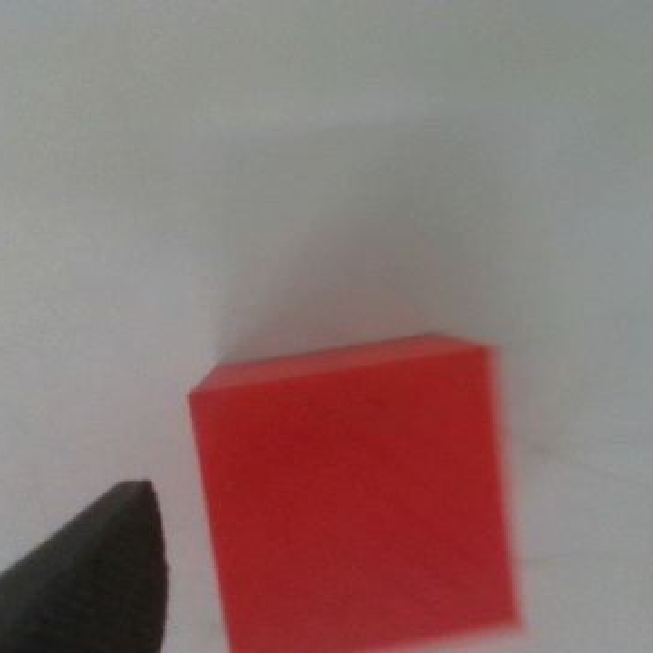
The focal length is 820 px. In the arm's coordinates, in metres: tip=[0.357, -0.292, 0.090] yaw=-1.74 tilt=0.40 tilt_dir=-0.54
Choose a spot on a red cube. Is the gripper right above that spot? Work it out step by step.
Red cube: pixel (352, 490)
Going straight down, the gripper lands at: (402, 490)
Offset right in the picture ≈ -0.008 m
Offset up in the picture ≈ 0.001 m
Picture right, in the arm's axes = (cos(yaw), sin(yaw)) = (cos(-1.74), sin(-1.74)) = (-0.168, -0.986)
Picture up, in the arm's axes = (-sin(yaw), cos(yaw)) = (0.986, -0.168)
Move = offset right × picture right + offset up × picture up = -0.008 × (-0.168, -0.986) + 0.001 × (0.986, -0.168) = (0.002, 0.008) m
Target = tip + move = (0.357, -0.292) + (0.002, 0.008) = (0.359, -0.284) m
Length of the move = √(0.002² + 0.008²) = 0.008 m
Lined up (within 0.02 m)? 0.008 < 0.02, so yes
